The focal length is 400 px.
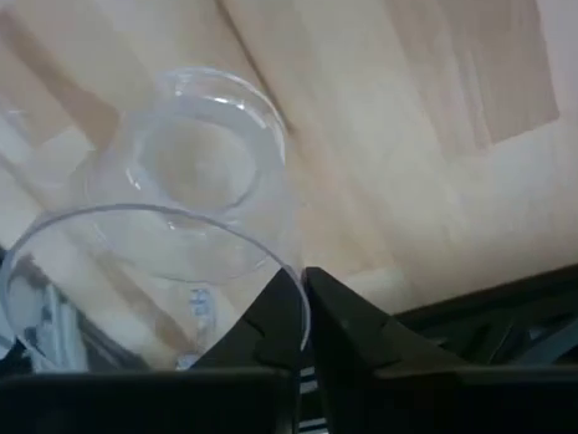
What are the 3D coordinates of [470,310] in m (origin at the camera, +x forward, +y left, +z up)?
(0.217, -0.096, -0.049)

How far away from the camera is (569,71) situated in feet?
0.494

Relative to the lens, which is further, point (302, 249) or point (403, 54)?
point (302, 249)

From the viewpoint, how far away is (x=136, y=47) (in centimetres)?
15.6

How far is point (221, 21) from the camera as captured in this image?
0.148 metres

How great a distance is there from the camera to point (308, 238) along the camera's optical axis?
20.6 cm

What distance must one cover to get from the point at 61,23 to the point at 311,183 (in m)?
0.121

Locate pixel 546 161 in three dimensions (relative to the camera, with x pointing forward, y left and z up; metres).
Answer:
(0.171, -0.107, 0.023)

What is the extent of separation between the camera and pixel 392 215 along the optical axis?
0.194 m

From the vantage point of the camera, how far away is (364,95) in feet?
0.532

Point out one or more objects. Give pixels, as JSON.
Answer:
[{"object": "tiny clear cup", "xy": [188, 178]}]

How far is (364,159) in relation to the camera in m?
0.178

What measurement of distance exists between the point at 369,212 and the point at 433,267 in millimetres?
49

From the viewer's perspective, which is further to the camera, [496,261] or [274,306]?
[496,261]

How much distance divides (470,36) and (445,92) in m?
0.021

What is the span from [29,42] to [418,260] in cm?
20.1

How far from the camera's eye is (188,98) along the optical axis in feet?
0.541

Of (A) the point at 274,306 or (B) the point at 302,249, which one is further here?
(B) the point at 302,249
